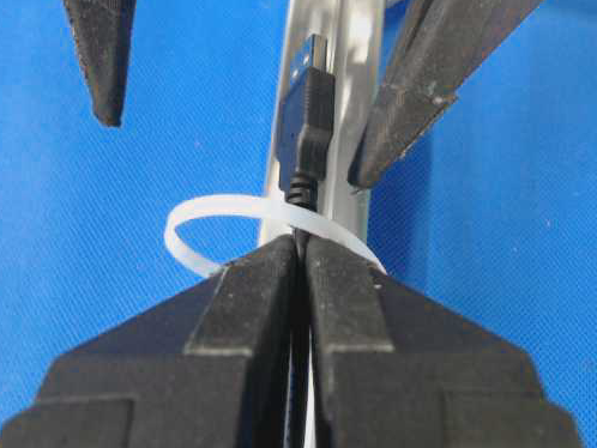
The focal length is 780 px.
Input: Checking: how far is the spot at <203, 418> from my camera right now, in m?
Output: Roughly 0.074 m
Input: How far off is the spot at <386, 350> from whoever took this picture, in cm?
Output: Roughly 9.1 cm
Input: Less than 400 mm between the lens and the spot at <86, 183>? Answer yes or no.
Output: Yes
